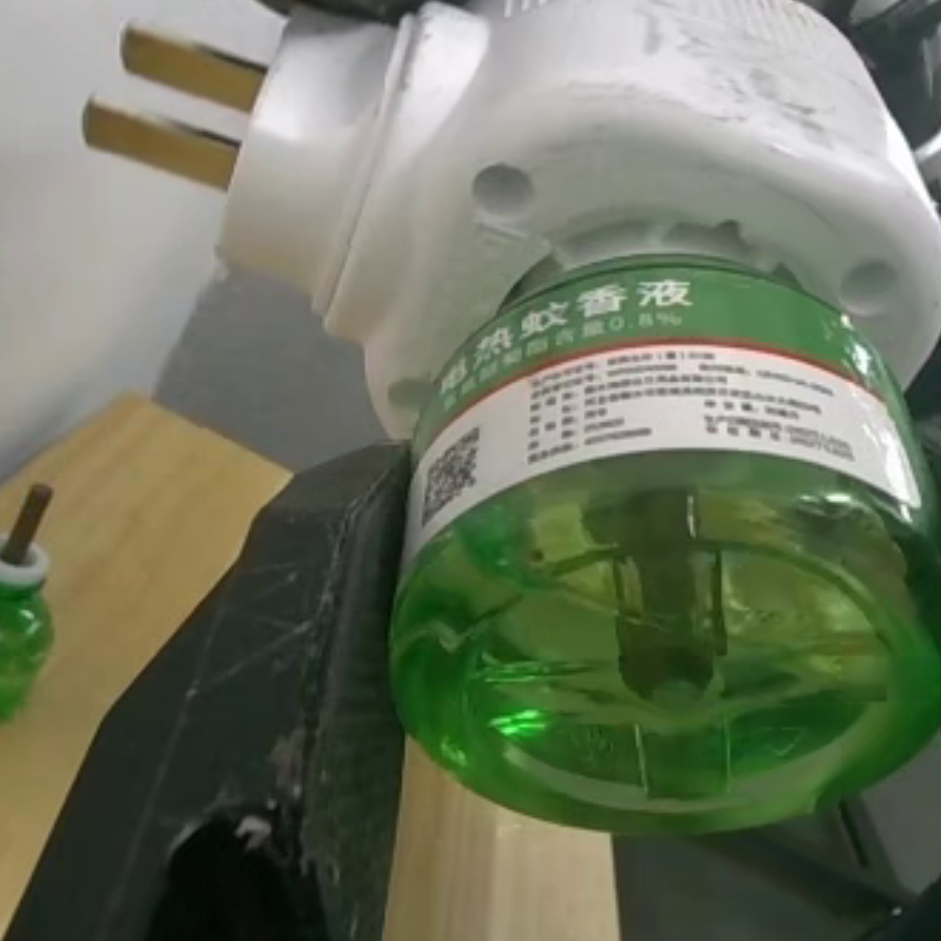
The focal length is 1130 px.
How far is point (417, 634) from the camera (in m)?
0.076
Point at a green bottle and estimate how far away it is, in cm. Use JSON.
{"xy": [677, 623], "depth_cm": 7.5}
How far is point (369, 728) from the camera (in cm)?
7.2
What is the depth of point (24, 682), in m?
0.317
